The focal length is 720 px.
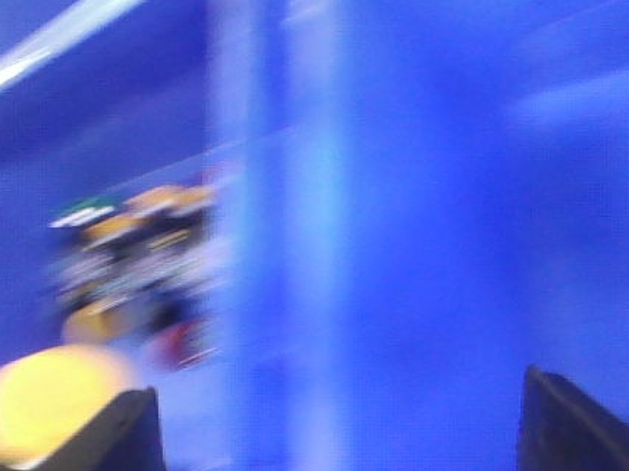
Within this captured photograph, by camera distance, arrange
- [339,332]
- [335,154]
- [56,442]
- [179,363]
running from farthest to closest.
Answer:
[179,363] > [335,154] > [339,332] > [56,442]

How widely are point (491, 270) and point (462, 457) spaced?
0.087 metres

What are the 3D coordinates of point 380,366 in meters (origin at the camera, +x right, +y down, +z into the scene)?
(0.023, 0.045, 0.249)

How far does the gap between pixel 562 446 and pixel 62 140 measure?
0.540 m

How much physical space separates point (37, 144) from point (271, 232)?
1.168ft

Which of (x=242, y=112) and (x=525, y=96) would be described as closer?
(x=242, y=112)

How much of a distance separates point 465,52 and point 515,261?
103 millimetres

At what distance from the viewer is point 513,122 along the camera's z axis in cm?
36.5

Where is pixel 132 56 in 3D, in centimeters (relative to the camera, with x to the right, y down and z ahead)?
(-11.3, -11.2, 45.4)

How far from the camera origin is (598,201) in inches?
13.84

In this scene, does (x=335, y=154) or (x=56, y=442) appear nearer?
(x=56, y=442)

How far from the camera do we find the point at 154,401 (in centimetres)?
11.4

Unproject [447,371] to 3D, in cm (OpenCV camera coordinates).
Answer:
(5.2, 5.3, 27.8)

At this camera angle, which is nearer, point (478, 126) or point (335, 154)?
point (335, 154)

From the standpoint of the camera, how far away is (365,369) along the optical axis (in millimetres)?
244

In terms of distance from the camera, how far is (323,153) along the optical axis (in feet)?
0.863

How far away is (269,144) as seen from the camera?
0.305 meters

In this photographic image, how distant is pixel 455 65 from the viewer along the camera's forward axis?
0.334 m

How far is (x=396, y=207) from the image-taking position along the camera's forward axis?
0.278 m

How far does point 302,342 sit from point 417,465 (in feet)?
0.199

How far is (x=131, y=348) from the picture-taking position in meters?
0.574

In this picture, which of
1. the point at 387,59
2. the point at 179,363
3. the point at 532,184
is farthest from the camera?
the point at 179,363

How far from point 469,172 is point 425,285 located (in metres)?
0.070
